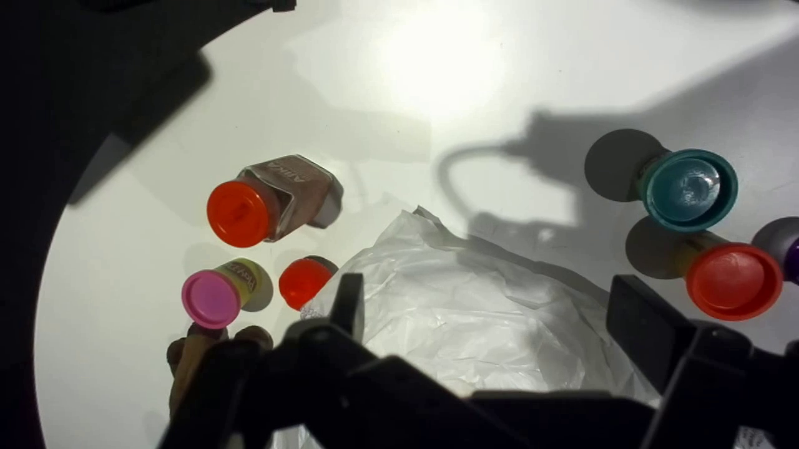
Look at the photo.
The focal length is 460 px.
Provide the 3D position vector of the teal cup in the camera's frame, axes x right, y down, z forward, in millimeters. (175, -28, 281)
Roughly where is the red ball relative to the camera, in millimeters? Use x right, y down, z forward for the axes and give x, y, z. (-76, 39, 374)
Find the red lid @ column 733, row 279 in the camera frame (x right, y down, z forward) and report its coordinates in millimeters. (214, 34, 295)
